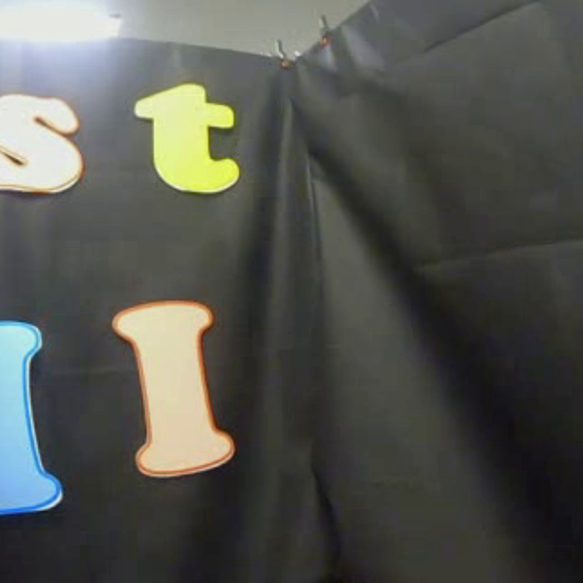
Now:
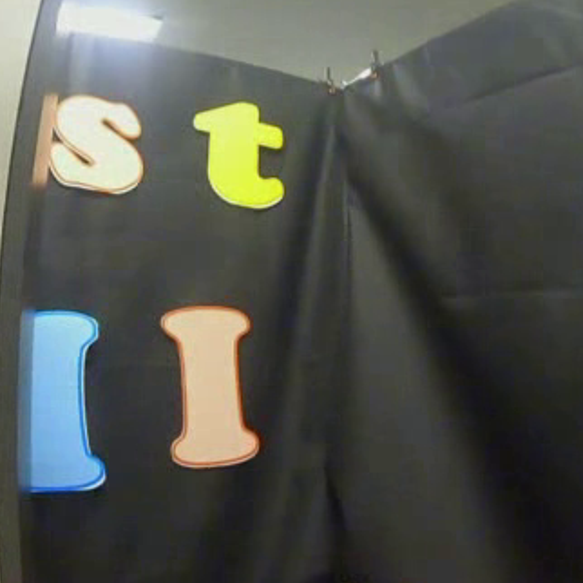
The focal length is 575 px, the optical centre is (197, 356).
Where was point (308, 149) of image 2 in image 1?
[264, 126]
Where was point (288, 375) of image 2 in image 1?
[263, 368]
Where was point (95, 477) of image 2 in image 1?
[51, 495]
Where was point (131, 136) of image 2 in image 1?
[66, 131]
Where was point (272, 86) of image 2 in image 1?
[219, 65]
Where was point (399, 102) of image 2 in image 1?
[352, 64]
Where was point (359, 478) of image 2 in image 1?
[348, 474]
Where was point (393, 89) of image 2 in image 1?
[345, 52]
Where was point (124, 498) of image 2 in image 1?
[86, 516]
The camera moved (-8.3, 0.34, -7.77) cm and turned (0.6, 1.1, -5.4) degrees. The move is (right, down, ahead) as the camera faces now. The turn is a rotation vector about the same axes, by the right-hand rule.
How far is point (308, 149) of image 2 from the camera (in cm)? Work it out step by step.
In image 1: (264, 126)
Lens distortion: too large to triangulate
Depth by eye ~ 124.1 cm
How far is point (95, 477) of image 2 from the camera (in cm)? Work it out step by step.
In image 1: (51, 495)
Lens distortion: too large to triangulate
Depth by eye ~ 83.5 cm
